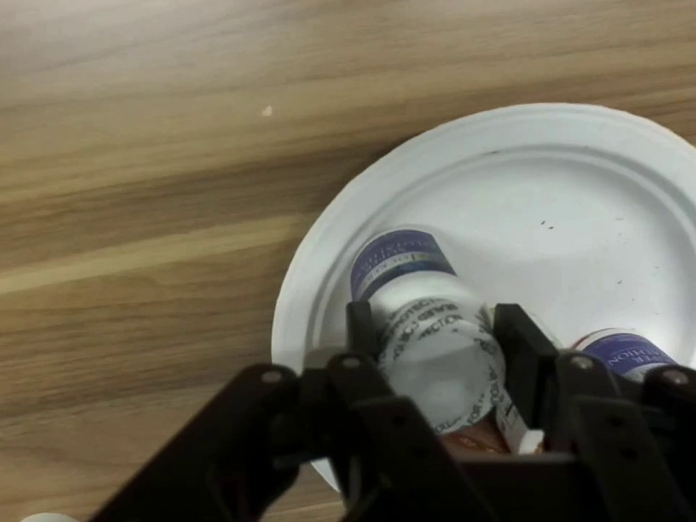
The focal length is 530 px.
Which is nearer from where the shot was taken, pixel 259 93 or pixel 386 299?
pixel 386 299

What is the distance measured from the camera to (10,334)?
0.242m

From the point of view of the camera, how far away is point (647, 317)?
25.9 cm

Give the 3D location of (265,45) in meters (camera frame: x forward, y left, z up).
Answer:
(0.208, 0.032, 0.084)

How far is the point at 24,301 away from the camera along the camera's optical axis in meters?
0.237

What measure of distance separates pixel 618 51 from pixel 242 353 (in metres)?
0.208

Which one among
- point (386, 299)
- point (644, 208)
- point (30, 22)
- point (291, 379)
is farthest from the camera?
point (644, 208)

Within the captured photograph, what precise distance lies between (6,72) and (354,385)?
19.0 centimetres

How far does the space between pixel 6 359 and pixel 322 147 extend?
0.178m

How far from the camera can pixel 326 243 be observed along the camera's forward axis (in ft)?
0.713

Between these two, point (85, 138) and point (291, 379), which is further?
point (85, 138)

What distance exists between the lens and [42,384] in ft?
0.828

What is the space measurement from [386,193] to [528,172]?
2.48 inches

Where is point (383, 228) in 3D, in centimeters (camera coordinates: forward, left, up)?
(22.7, -1.5, 1.4)

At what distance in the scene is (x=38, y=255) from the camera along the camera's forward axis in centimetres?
23.0

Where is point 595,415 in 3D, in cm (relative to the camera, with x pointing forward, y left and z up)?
(9.9, -4.6, -2.9)

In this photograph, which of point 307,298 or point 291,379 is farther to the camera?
point 307,298

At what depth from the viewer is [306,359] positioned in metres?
0.239

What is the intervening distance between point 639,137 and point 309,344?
0.517 feet

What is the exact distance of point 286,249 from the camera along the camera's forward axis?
237mm

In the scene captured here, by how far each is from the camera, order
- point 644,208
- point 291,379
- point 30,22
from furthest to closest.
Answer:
point 644,208 → point 30,22 → point 291,379

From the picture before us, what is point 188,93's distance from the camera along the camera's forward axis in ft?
0.696
